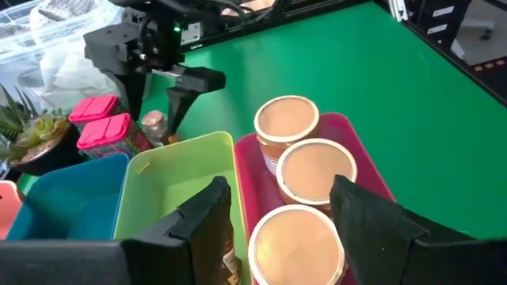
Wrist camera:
What is the maximum extent of the lid @ (x=104, y=131)? About 6.3 centimeters.
Find the depth of the jar @ (x=286, y=121). That's 26.7 centimeters.
